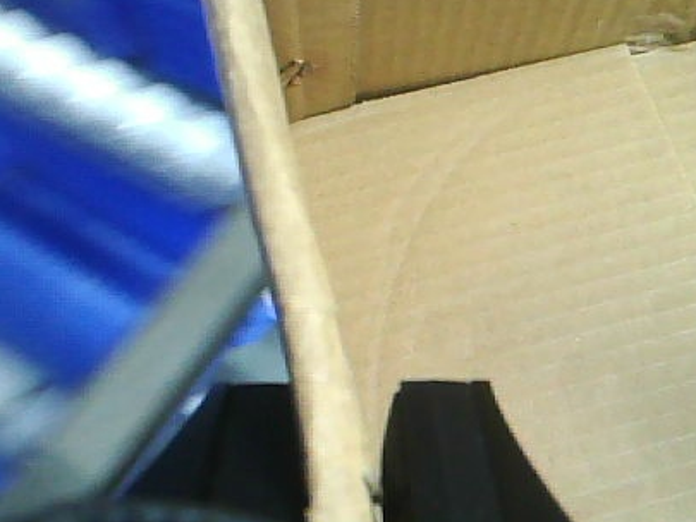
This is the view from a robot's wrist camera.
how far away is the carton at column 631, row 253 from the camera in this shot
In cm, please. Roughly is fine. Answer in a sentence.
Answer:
The depth is 30 cm.
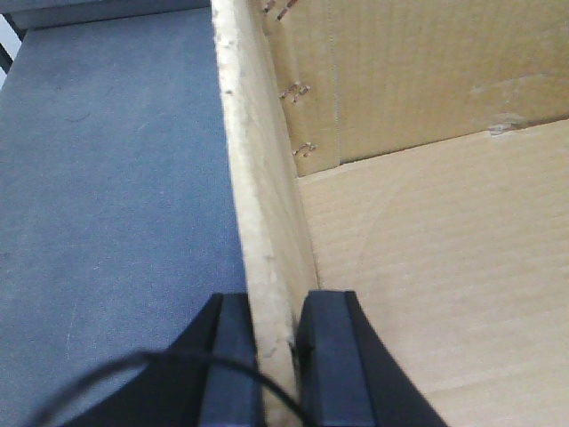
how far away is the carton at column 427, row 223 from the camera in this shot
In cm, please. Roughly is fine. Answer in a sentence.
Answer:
The depth is 30 cm.
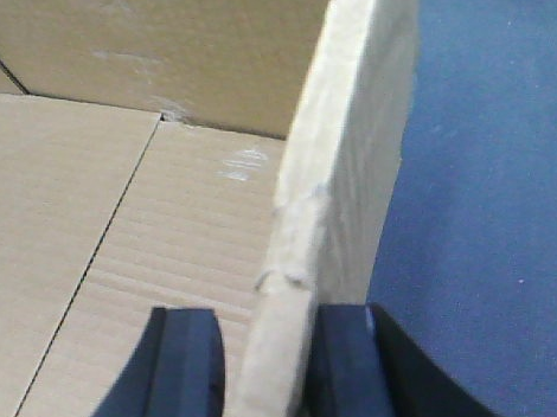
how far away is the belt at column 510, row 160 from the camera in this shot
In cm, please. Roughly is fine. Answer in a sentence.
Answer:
The depth is 58 cm.
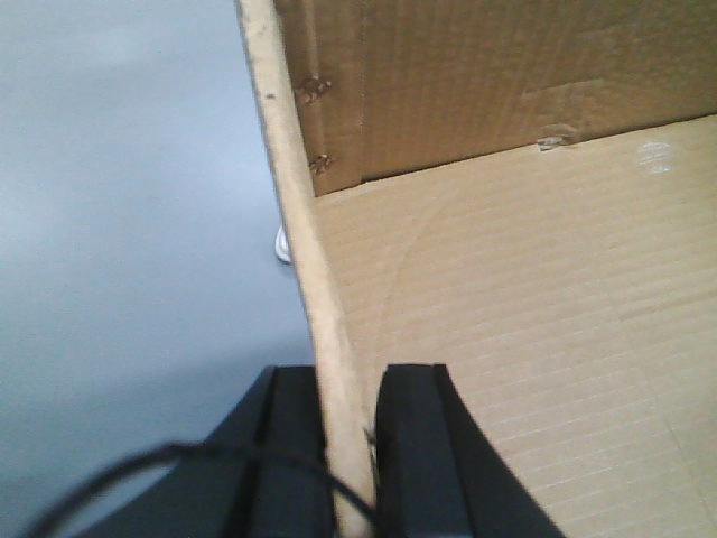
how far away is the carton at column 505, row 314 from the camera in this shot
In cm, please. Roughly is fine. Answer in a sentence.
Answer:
The depth is 29 cm.
